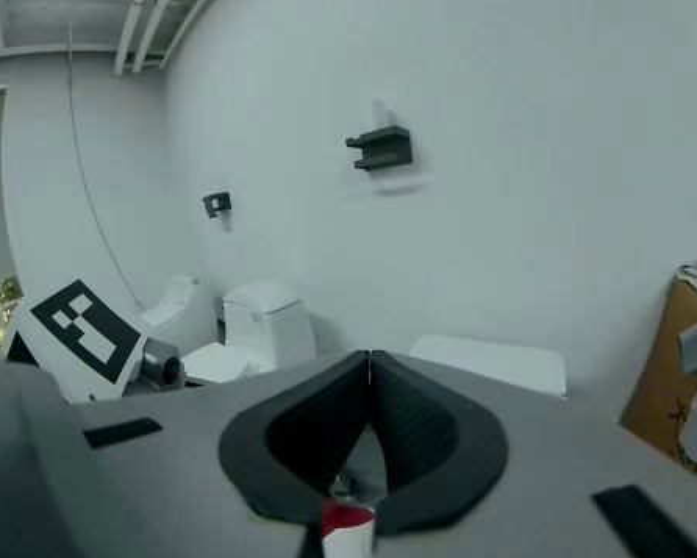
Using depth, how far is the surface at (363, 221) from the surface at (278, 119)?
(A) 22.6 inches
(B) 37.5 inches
A
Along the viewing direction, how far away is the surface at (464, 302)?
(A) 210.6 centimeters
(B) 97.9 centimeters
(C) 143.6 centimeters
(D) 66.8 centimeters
D
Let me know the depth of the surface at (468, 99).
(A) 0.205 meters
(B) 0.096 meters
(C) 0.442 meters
C
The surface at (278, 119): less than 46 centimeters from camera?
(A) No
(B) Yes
A
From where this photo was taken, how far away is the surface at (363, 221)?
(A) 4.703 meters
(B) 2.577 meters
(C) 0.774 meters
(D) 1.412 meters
C
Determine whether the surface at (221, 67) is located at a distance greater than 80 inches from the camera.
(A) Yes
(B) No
B
